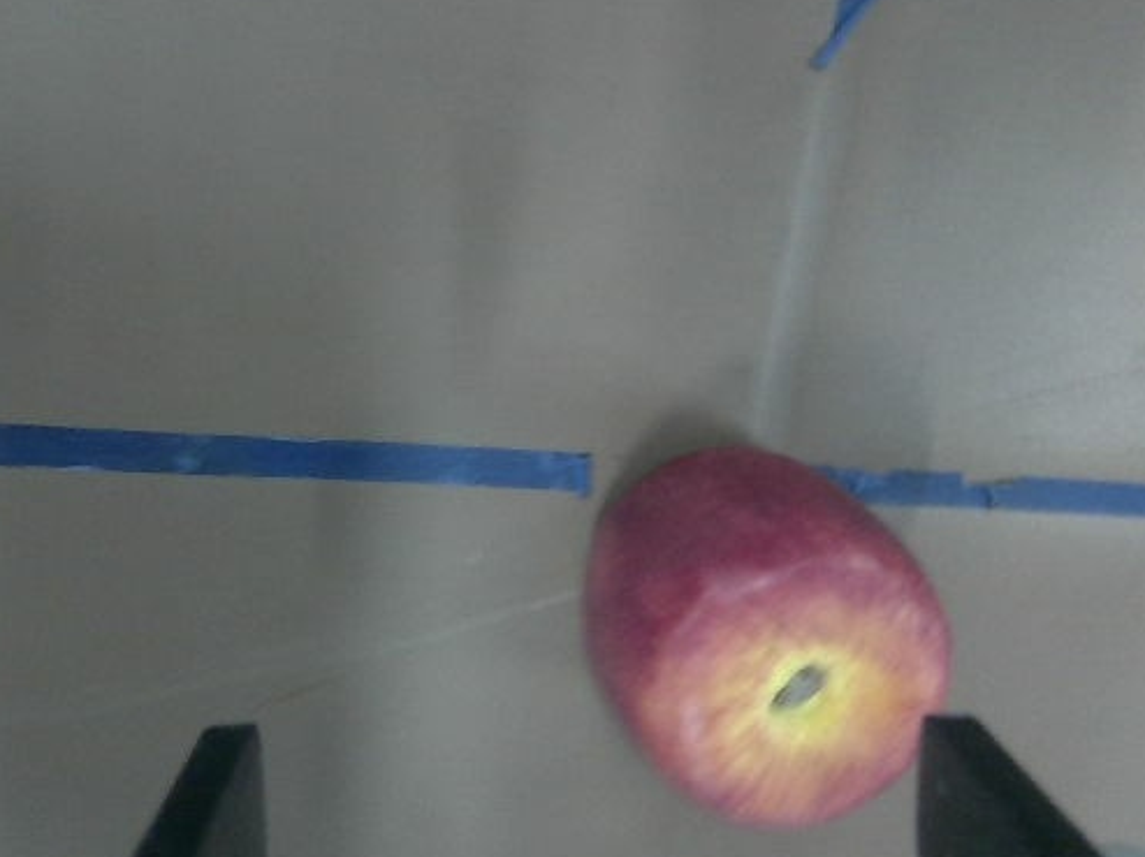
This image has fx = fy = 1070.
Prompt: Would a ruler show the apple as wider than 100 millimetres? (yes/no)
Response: No.

